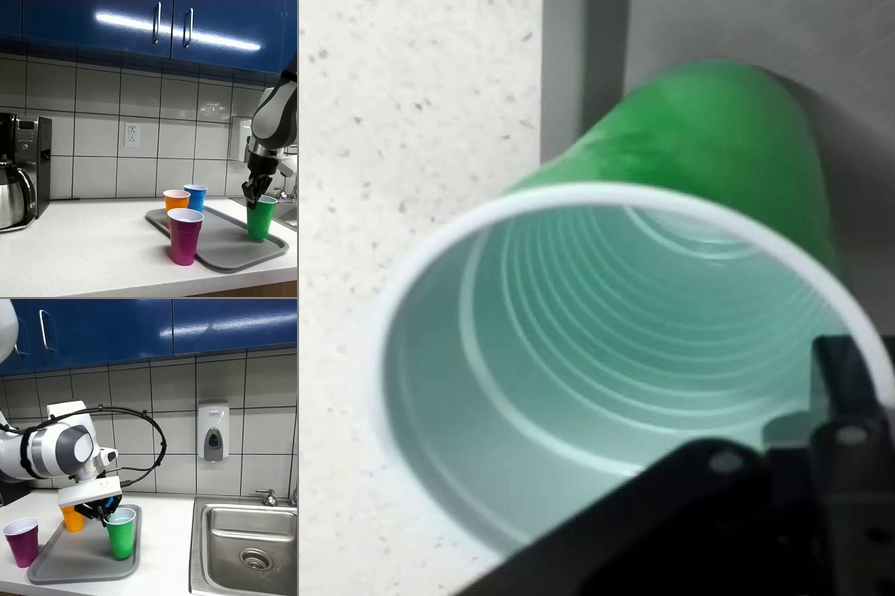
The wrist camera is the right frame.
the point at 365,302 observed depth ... 13.1 inches
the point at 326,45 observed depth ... 11.0 inches
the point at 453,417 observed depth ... 7.0 inches
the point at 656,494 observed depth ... 4.4 inches
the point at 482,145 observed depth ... 11.3 inches
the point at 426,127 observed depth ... 11.3 inches
